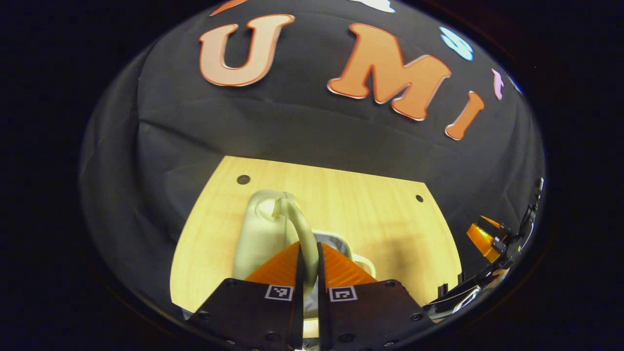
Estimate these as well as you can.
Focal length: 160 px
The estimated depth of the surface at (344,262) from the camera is 104 mm.
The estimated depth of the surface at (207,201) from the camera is 502 mm.
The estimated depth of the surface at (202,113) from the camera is 440 mm.
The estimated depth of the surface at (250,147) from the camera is 600 mm.
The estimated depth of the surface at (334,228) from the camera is 535 mm.
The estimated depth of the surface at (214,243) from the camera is 390 mm.
